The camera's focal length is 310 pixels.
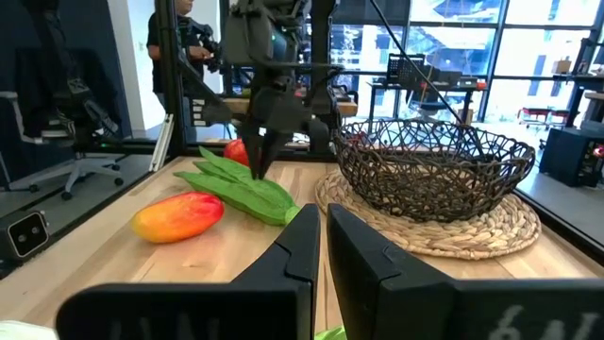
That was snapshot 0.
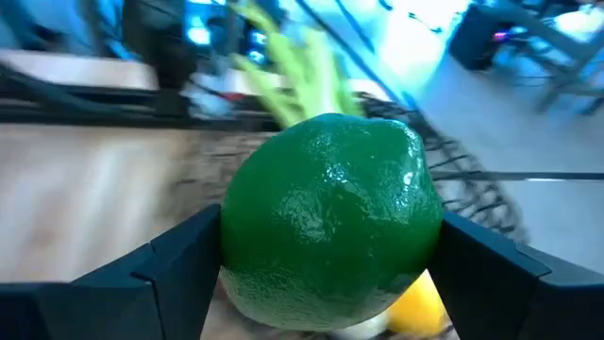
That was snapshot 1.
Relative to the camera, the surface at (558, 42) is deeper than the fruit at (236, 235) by 229 centimeters.
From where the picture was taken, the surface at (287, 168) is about 8 centimeters away.
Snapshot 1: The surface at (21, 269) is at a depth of 27 centimeters.
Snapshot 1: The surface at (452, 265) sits 9 centimeters from the camera.
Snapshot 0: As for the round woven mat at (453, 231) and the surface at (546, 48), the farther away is the surface at (546, 48).
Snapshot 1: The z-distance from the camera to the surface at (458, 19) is 281 centimeters.
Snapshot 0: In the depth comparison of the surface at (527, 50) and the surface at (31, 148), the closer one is the surface at (31, 148).
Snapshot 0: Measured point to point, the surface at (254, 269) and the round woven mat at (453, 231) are 45 centimeters apart.
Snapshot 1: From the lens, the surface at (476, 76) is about 271 centimeters away.
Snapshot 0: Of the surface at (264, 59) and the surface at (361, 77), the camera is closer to the surface at (264, 59).
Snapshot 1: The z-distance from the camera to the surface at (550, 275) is 6 centimeters.
